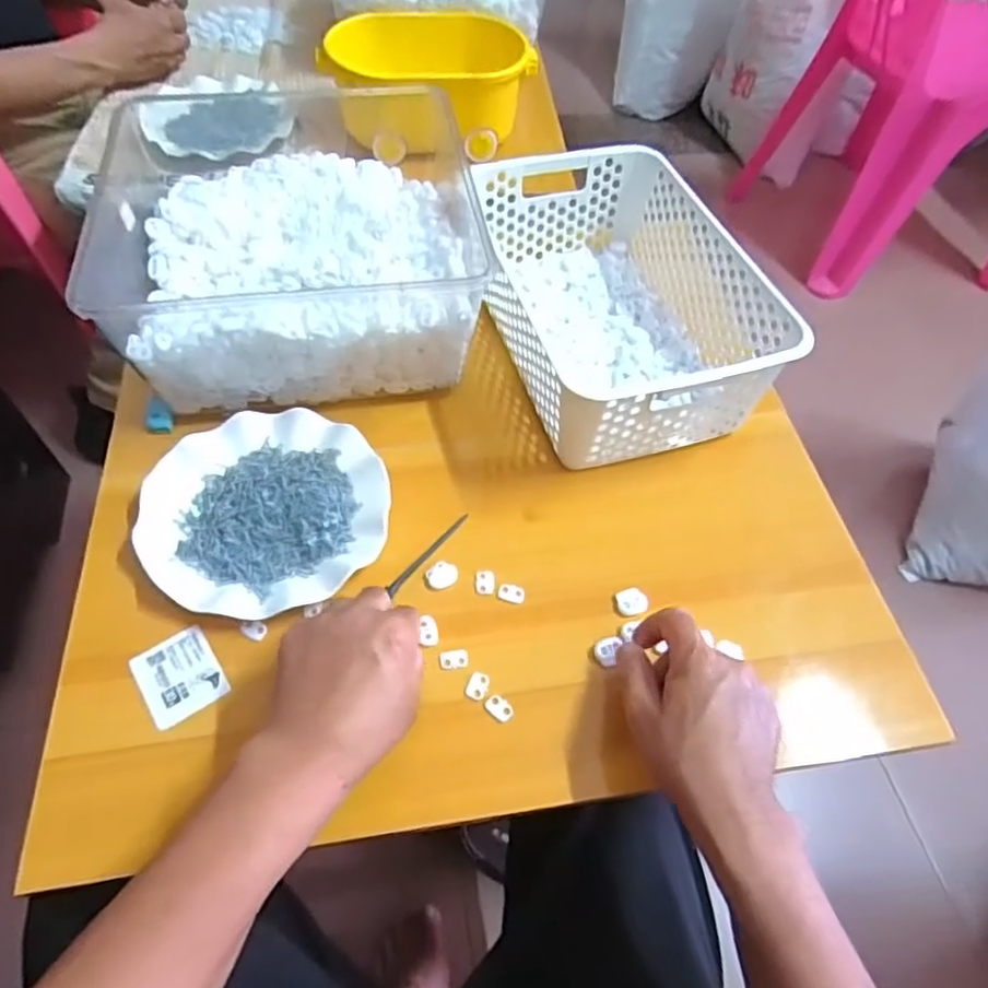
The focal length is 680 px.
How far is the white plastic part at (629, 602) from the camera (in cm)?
50.9
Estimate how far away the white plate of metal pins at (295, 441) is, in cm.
52.9
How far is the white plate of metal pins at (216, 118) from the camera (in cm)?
84.1
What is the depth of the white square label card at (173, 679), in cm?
46.7
